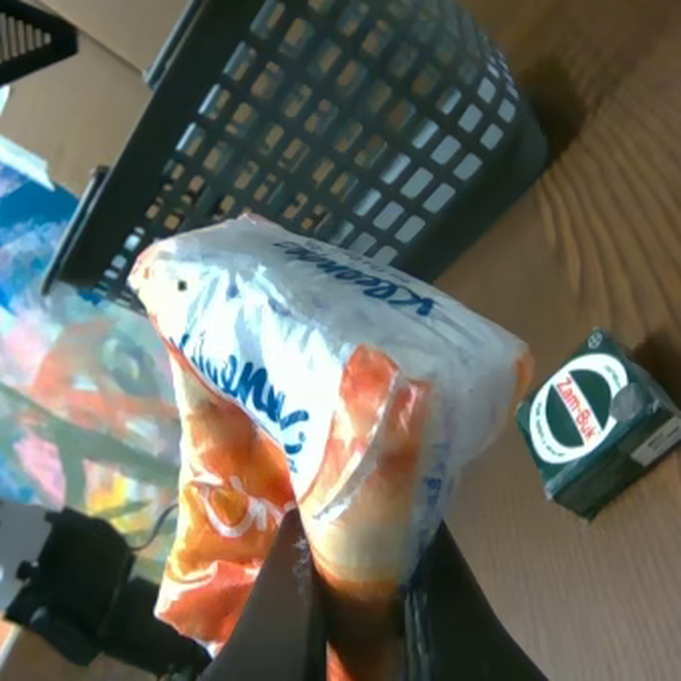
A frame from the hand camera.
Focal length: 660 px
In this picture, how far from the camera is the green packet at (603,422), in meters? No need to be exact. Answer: 0.28 m
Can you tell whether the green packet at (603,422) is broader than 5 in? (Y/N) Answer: N
